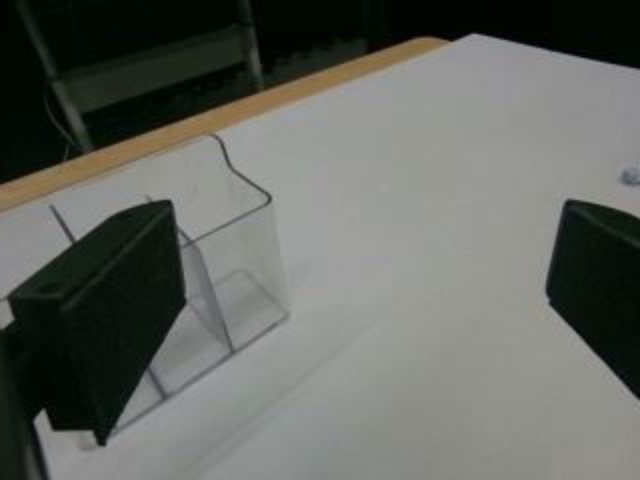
Measured from the camera, the closer of the spot at [451, 185] and the holder at [235, 249] is the holder at [235, 249].
The image puts the spot at [51, 95] at a depth of 155 cm.
As far as I can tell, the spot at [467, 447] is 20 cm from the camera.
The real-world distance between the spot at [65, 115] and the holder at [235, 249] is approximately 163 cm.
Seen from the camera, the spot at [257, 443] lies at a depth of 21 cm.
The distance between the camera and the spot at [341, 111] comes out to 50 cm.
The camera is separated from the spot at [31, 195] by 44 cm.
The spot at [65, 115] lies at roughly 153 cm from the camera.
